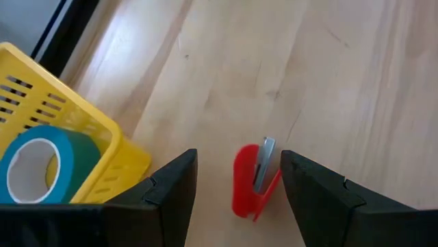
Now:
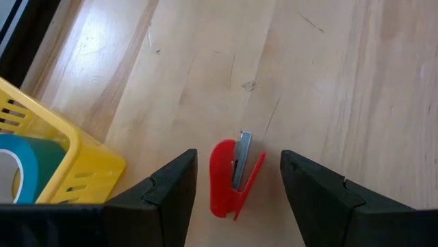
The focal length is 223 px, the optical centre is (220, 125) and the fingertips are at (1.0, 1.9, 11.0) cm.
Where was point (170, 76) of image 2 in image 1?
[197, 80]
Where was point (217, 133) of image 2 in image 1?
[241, 137]
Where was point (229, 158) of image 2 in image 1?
[252, 162]
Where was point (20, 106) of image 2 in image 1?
[56, 99]
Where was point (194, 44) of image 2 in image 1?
[221, 52]
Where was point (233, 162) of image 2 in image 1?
[256, 166]
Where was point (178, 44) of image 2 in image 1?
[206, 50]
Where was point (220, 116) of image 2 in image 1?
[244, 121]
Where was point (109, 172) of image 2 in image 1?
[136, 167]
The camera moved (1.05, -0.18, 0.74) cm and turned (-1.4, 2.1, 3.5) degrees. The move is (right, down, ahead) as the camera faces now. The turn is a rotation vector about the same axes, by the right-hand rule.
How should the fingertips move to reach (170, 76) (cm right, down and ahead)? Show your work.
In image 1: (197, 80)
Lens distortion: small
Corrected for the turn = (197, 80) rotated by (1.4, -2.1, -3.5) degrees = (186, 76)
Parallax in x = 186 - 170 = 16 px
Pixels from centre = 186 - 220 = -34 px
Depth = (focal length * move right - pixels from centre * move ahead) / parallax = (223 * 1.05 - (-34) * 0.74) / 16 = (234.15 - (-25.16)) / 16 = 259.31 / 16 = 16.2 cm
Right of the camera = (x - centre x) * depth / focal length = (170 - 220) * 16.2 / 223 = -3.6 cm
Down from the camera = (y - centre y) * depth / focal length = (76 - 125) * 16.2 / 223 = -3.6 cm
From the fingertips = (right, down, depth) - fingertips = (-3.6, -3.6, 16.2) - (1.0, 1.9, 11.0) = (-4.6, -5.5, 5.2) cm
Between the fingers? no
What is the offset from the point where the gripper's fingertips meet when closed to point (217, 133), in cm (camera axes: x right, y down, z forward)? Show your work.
In image 1: (241, 137)
Lens distortion: small
Corrected for the turn = (241, 137) rotated by (1.4, -2.1, -3.5) degrees = (233, 130)
Parallax in x = 233 - 217 = 16 px
Pixels from centre = 233 - 220 = 13 px
Depth = (focal length * move right - pixels from centre * move ahead) / parallax = (223 * 1.05 - 13 * 0.74) / 16 = (234.15 - 9.62) / 16 = 224.53 / 16 = 14.0 cm
Right of the camera = (x - centre x) * depth / focal length = (217 - 220) * 14.0 / 223 = -0.2 cm
Down from the camera = (y - centre y) * depth / focal length = (133 - 125) * 14.0 / 223 = 0.5 cm
From the fingertips = (right, down, depth) - fingertips = (-0.2, 0.5, 14.0) - (1.0, 1.9, 11.0) = (-1.2, -1.4, 3.0) cm
Between the fingers? no
